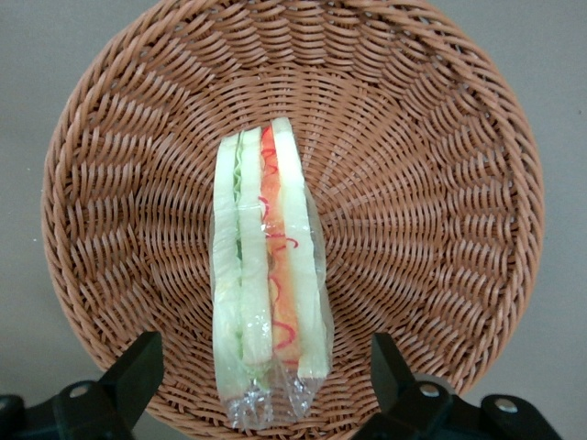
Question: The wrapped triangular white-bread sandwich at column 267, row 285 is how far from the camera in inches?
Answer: 6.0

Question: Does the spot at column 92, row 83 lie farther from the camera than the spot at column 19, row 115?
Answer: no

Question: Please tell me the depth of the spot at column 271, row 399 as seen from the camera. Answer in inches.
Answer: 5.6

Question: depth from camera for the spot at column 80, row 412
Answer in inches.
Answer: 3.8

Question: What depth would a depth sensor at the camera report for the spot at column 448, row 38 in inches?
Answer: 7.2

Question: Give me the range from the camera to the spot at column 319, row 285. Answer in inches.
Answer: 6.2

